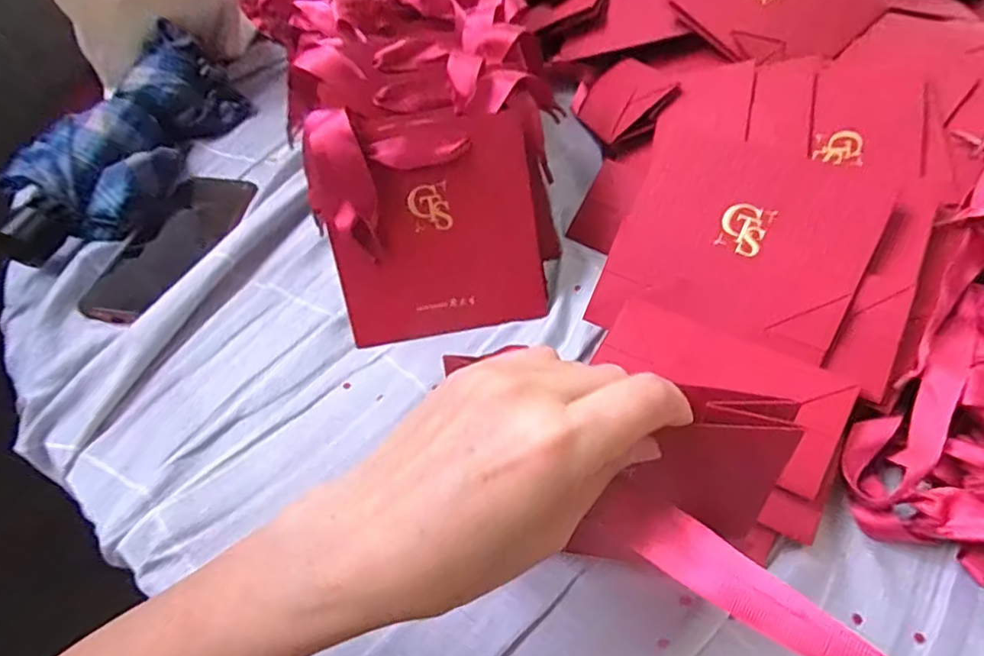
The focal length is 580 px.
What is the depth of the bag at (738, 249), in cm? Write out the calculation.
Opposite edges: (620, 222), (858, 289)
True size ≈ 15.0 cm
Apparent size = sqrt((858 - 620)^2 + (289 - 222)^2) = 247 px
Depth = focal length * true size / apparent size = 580 * 15.0 / 247 = 35.2 cm
